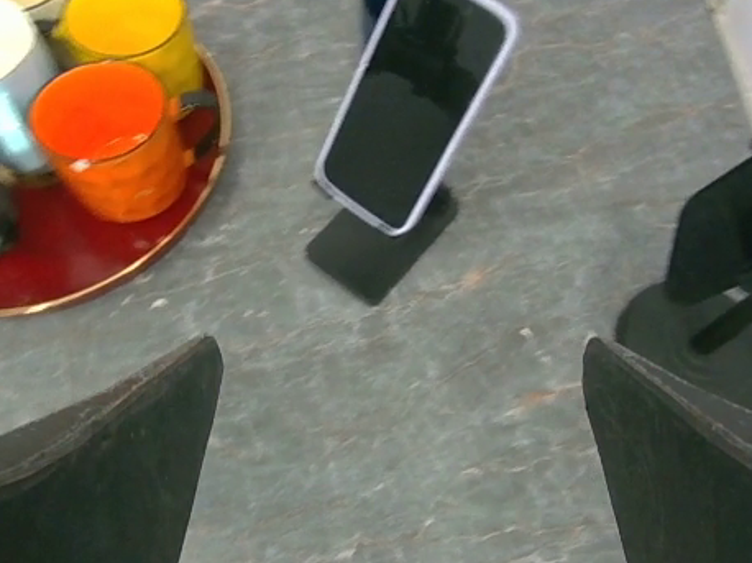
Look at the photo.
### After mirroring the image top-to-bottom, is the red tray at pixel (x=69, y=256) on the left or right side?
left

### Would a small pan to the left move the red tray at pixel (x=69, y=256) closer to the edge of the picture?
no

